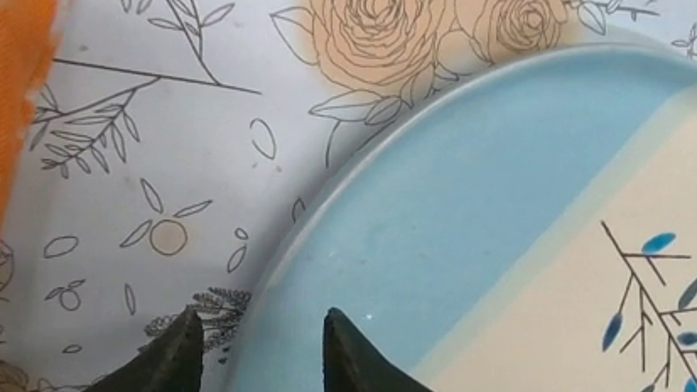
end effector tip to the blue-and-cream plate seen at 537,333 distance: 3.9 in
